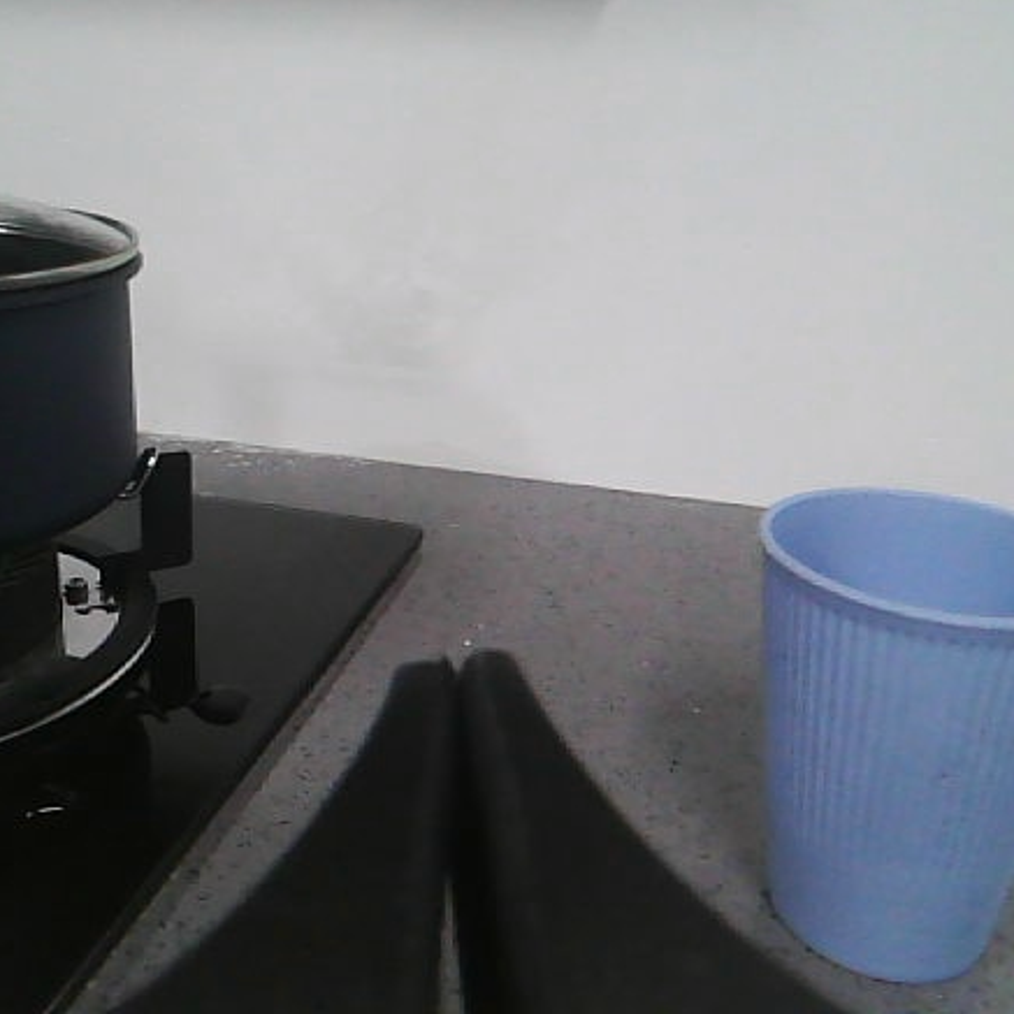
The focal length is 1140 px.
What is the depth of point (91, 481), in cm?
37.7
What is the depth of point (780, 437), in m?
0.587
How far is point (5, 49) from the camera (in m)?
0.619
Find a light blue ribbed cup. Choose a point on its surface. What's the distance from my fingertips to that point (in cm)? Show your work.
Where the fingertips would meet: pixel (481, 743), depth ≈ 11.7 cm
Light blue ribbed cup: pixel (936, 625), depth ≈ 23.7 cm
Forward = object depth - fingertip depth = 23.7 - 11.7 = 12.0 cm
Right of the fingertips ≈ 9.7 cm
Down from the fingertips ≈ 0.8 cm
Straight-line distance = √(forward² + right² + down²) = √(12.0² + 9.7² + 0.8²) = 15.5 cm
